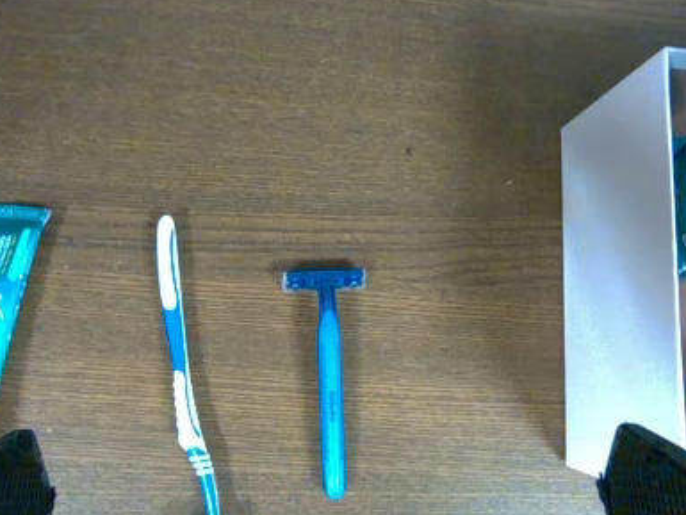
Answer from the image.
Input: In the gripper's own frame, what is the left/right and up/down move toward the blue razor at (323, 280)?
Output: left: 0.3 centimeters and down: 7.1 centimeters
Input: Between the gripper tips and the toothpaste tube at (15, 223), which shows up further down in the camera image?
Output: the gripper tips
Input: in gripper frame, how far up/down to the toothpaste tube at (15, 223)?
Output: down: 4.1 centimeters
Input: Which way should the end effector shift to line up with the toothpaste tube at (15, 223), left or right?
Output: left
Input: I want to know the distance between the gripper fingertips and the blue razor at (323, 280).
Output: ~20.5 centimeters
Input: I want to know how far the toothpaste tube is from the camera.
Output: ~29.0 centimeters
